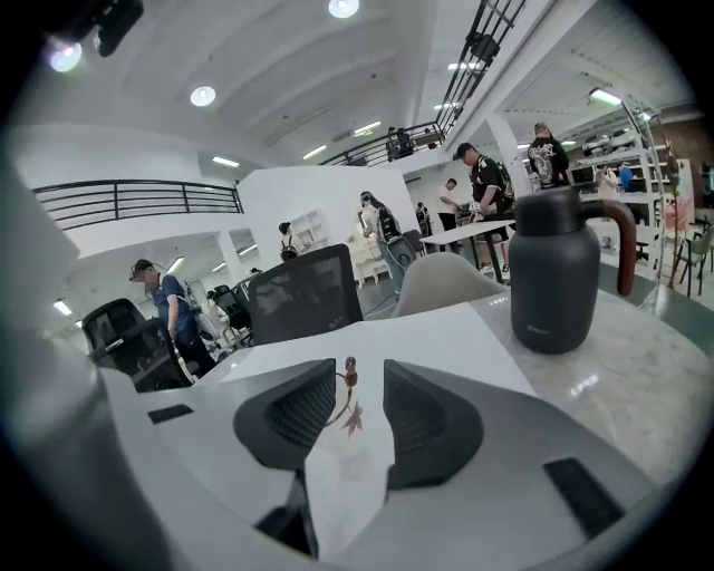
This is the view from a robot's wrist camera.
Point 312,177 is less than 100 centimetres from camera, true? No.
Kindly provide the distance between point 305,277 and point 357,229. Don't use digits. Two hundred ninety-six centimetres.
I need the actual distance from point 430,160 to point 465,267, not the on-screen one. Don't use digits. Four hundred seventy-six centimetres.
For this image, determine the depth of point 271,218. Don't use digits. Three hundred fifty-five centimetres.
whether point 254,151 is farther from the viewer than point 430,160 Yes.
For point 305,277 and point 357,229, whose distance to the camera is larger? Point 357,229.
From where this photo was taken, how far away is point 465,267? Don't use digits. Fifty-nine centimetres.
